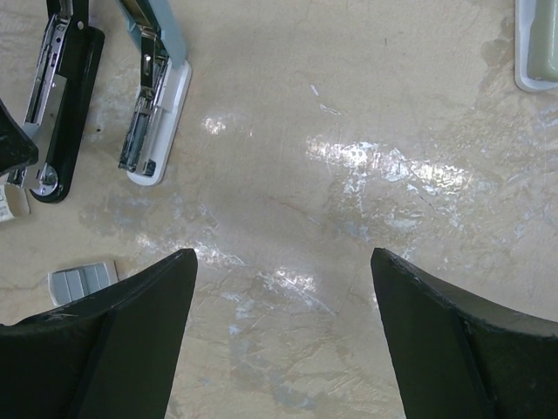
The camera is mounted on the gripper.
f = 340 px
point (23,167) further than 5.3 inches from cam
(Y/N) Y
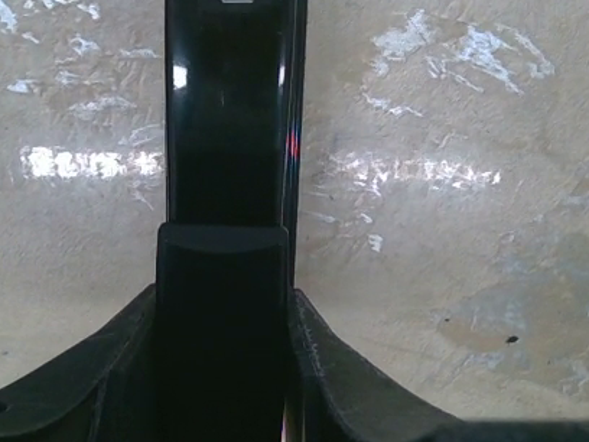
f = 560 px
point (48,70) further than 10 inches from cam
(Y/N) N
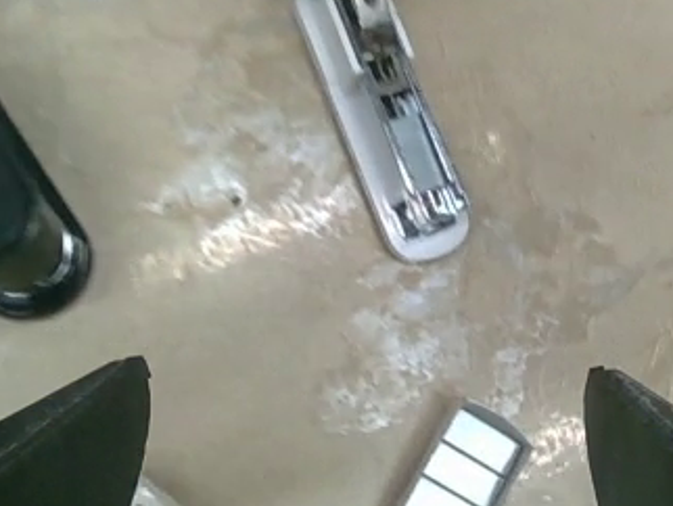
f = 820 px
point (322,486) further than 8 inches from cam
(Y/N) Y
